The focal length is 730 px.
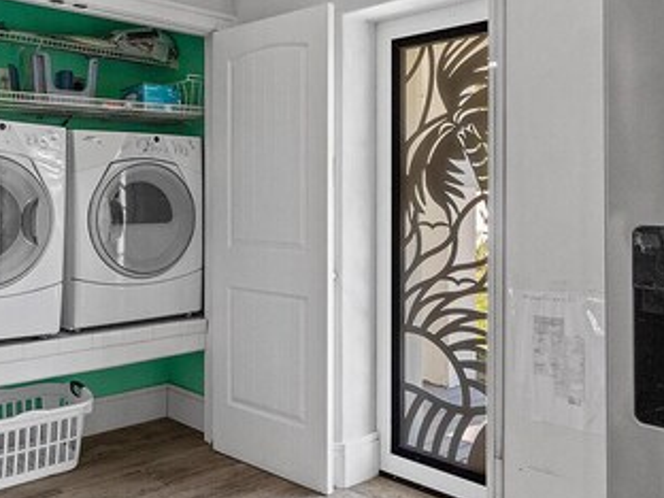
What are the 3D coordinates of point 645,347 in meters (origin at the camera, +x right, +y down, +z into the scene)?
(0.53, 0.17, 1.26)

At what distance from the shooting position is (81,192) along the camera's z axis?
3079 millimetres

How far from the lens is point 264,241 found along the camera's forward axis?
3.19m

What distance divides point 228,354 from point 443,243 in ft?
3.74

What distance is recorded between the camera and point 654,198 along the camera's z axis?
4.03 feet

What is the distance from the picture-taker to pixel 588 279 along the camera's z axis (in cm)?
151

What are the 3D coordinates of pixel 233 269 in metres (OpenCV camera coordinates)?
(-0.46, 0.09, 3.35)

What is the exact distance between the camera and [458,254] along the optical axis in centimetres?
295

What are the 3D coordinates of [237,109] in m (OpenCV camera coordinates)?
(-0.43, -0.64, 3.29)

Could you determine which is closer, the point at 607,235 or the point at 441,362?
the point at 607,235

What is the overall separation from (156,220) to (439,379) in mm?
1459

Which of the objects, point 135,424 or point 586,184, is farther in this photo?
point 135,424

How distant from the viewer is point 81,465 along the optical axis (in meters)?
3.32

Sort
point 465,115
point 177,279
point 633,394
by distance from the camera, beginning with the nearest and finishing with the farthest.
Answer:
point 633,394
point 465,115
point 177,279

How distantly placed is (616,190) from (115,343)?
8.04 feet

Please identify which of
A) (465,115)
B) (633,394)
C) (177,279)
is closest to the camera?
(633,394)

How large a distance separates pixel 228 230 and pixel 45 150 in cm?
88

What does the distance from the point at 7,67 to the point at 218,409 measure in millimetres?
1831

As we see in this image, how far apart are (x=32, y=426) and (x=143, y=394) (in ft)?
2.94

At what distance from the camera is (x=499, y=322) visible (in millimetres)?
1662

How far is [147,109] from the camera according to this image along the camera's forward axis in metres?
3.33

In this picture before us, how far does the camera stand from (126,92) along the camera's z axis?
3.48m
